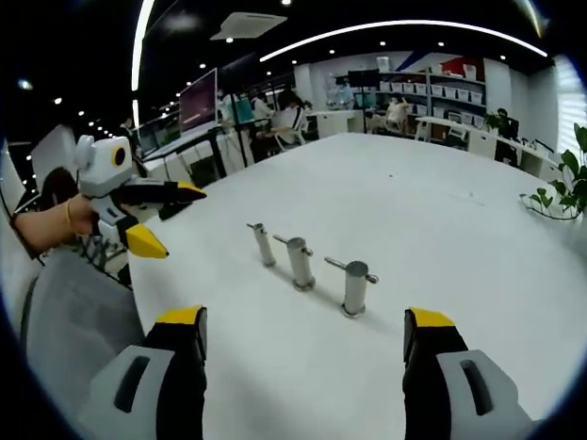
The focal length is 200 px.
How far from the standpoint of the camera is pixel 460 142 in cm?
291.3

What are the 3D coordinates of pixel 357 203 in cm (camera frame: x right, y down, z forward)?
(12.2, -3.1, 36.8)

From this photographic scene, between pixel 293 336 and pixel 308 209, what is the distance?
0.25 meters

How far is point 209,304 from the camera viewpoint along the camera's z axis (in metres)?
0.22

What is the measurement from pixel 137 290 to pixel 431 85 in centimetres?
578.0

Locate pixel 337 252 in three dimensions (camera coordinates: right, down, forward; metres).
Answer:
(0.060, 0.045, 0.265)

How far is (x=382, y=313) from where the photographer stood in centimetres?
17.6

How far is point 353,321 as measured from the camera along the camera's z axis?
0.18m

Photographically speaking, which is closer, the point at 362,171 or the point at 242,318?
the point at 242,318

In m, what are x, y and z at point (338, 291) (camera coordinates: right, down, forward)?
(0.051, 0.081, 0.211)

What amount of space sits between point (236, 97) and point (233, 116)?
0.662 feet

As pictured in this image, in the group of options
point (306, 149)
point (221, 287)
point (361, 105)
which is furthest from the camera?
point (361, 105)

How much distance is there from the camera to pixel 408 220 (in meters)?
0.30

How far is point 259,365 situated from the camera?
149 millimetres

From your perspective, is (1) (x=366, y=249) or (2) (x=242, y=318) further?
(1) (x=366, y=249)

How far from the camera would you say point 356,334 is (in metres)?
0.16

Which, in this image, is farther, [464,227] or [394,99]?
[394,99]

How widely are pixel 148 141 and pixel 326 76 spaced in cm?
535.4

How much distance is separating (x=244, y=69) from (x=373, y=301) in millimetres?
2128

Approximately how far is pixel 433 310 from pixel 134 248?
1.060 ft

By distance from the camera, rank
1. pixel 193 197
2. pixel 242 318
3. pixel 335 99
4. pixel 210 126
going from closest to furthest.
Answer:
1. pixel 242 318
2. pixel 193 197
3. pixel 210 126
4. pixel 335 99

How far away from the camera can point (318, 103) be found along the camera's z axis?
535.9 cm

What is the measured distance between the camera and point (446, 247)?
0.752ft
